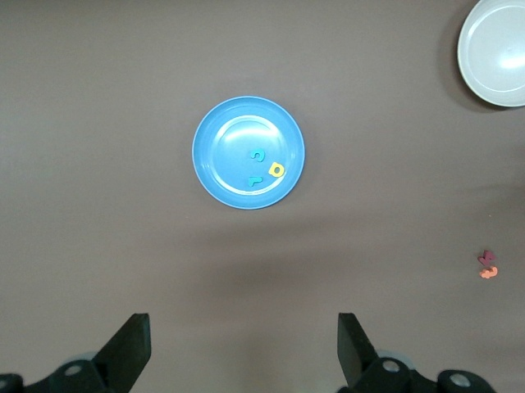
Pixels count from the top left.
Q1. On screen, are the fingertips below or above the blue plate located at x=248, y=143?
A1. Below.

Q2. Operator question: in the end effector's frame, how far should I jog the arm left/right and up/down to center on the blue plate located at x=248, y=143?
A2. Left 0.020 m; up 0.128 m.

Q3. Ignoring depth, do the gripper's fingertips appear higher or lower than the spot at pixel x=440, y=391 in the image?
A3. Higher.

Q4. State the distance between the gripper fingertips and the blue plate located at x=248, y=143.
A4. 0.442 m.

